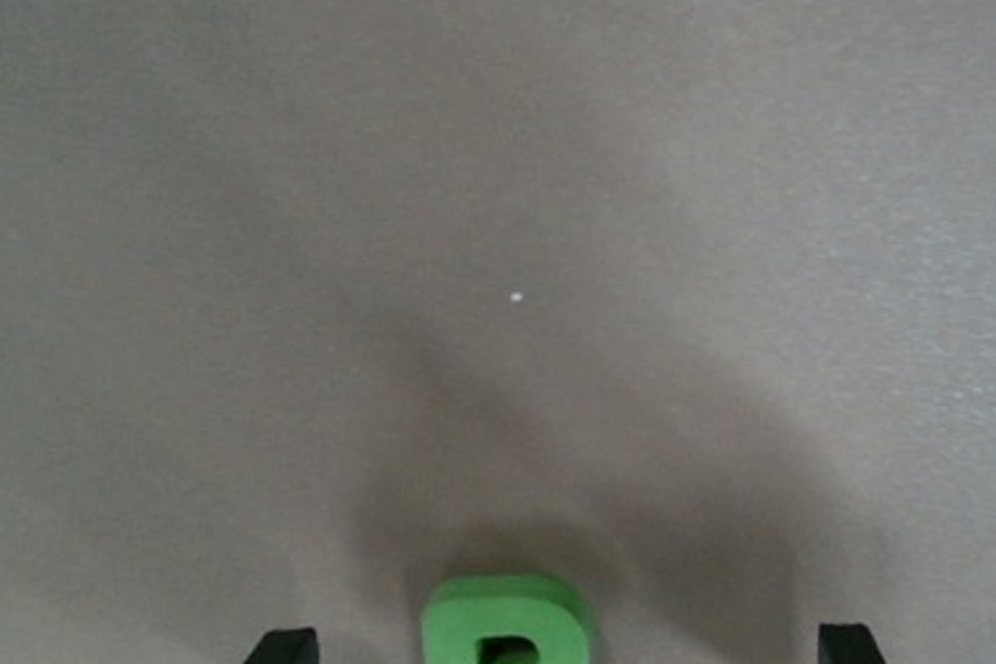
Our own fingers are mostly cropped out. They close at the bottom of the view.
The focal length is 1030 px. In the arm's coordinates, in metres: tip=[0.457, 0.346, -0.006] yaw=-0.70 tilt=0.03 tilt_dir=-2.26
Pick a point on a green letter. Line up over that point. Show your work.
Green letter: at (503, 638)
Going straight down, the gripper lands at: (567, 659)
Error right in the image ≈ -0.010 m
Error up in the image ≈ 0.005 m
Image right, in the arm's axes = (cos(yaw), sin(yaw)) = (cos(-0.70), sin(-0.70)) = (0.765, -0.644)
Image up, in the arm's axes = (-sin(yaw), cos(yaw)) = (0.644, 0.765)
Move = error right × image right + error up × image up = -0.010 × (0.765, -0.644) + 0.005 × (0.644, 0.765) = (-0.004, 0.010) m
New position = tip + move = (0.457, 0.346) + (-0.004, 0.010) = (0.453, 0.356) m
Distance to move = √((-0.004)² + 0.010²) = 0.011 m
Lined up before the move (within 0.02 m)? 0.011 < 0.02, so yes
